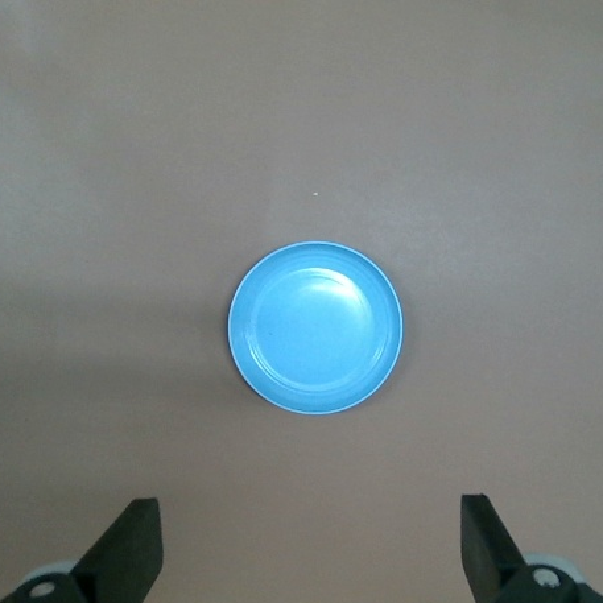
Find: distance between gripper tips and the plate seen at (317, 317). 434 mm
